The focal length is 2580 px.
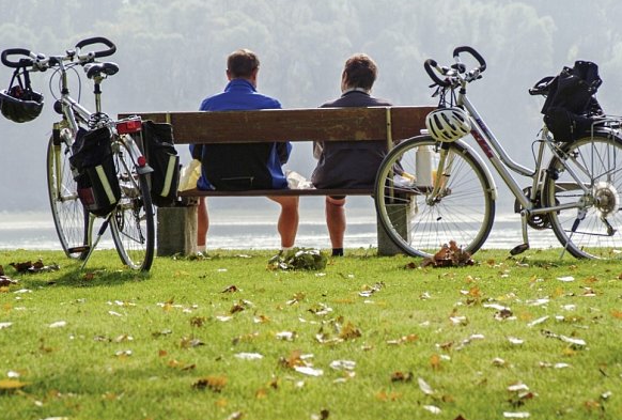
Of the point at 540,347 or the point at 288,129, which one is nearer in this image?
the point at 540,347

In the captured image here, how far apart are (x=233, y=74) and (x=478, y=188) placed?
3.06 metres

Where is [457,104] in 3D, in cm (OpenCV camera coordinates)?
(99, -72, 1746)

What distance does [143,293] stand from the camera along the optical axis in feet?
46.7

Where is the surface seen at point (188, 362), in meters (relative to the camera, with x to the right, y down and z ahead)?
(-0.46, 0.57, 9.64)

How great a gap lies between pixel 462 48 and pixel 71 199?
355 cm

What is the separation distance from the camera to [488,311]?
12023 millimetres

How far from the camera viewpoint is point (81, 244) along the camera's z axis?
1926 centimetres

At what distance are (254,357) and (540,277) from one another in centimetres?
553

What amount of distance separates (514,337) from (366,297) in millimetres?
3005

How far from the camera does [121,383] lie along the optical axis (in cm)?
897

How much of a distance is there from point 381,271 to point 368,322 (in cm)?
480

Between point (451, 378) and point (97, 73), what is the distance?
320 inches

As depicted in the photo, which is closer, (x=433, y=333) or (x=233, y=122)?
(x=433, y=333)

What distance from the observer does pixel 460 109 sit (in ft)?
56.2

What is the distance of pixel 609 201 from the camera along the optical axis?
54.0ft

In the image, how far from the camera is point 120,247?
16.9 metres

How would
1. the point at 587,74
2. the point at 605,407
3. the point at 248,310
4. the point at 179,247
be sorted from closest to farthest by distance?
the point at 605,407 < the point at 248,310 < the point at 587,74 < the point at 179,247

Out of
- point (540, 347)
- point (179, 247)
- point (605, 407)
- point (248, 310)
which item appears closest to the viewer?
point (605, 407)

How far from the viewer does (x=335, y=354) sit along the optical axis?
9.97 meters

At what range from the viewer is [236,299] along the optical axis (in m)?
13.5

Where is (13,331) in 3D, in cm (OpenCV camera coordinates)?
(-128, 52, 1112)
